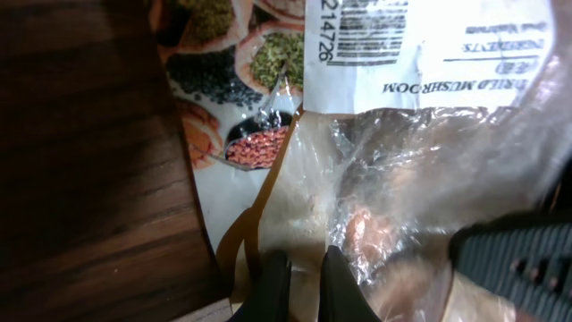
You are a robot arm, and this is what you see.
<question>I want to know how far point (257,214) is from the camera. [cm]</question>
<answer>8.3 cm.</answer>
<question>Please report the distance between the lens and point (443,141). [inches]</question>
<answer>3.6 in.</answer>
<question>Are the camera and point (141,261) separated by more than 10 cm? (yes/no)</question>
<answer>No.</answer>
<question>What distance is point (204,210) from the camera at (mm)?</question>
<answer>77 mm.</answer>
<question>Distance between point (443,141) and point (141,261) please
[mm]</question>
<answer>94 mm.</answer>
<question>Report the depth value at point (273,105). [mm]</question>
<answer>74 mm.</answer>
